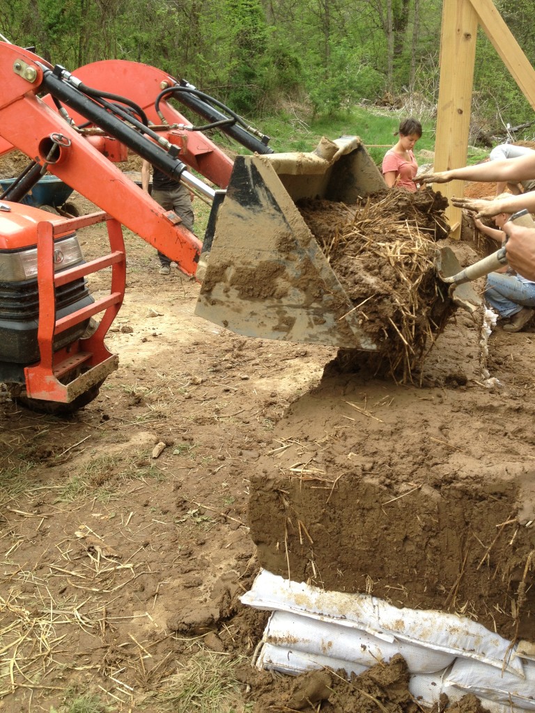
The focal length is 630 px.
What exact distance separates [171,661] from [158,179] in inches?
261

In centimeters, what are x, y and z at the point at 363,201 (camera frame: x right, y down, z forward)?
(56, -91, 368)

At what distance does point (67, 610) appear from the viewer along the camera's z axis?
9.81ft

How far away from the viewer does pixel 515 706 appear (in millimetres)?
2344

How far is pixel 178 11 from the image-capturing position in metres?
16.5

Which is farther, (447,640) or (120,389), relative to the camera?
(120,389)

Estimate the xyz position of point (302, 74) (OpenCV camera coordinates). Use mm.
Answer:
(1110, -8894, 19812)

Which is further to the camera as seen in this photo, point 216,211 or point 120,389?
point 120,389

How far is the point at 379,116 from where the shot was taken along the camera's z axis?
1983cm

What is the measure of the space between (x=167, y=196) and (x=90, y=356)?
4.38 m

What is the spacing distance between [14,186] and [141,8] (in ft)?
45.5

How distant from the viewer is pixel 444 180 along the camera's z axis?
400 centimetres

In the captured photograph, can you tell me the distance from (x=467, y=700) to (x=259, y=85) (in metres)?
18.9

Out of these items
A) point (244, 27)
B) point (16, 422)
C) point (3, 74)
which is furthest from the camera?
point (244, 27)

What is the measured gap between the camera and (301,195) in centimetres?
336

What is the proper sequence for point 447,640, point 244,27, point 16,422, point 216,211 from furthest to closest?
point 244,27, point 16,422, point 216,211, point 447,640

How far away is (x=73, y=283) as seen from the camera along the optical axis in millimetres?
4219

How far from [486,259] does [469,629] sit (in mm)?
1474

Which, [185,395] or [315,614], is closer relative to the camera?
[315,614]

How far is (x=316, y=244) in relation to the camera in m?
2.57

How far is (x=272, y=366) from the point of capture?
19.2ft

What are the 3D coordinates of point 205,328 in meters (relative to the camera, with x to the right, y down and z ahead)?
(-0.68, -0.30, 6.82)

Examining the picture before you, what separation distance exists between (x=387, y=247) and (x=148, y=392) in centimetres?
299
